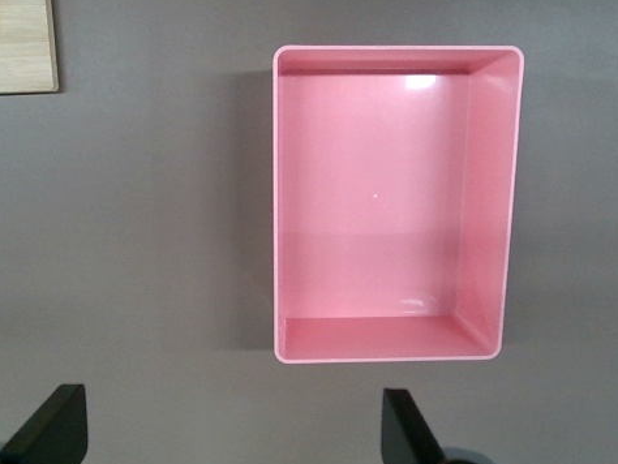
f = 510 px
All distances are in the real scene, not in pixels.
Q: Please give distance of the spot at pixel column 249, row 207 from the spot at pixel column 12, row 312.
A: 12.6 in.
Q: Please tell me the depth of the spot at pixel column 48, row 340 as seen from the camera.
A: 23.9 in.
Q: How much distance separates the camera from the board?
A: 20.5 in.
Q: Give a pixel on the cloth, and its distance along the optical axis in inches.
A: Not found.
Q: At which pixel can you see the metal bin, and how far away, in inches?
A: No metal bin in view.
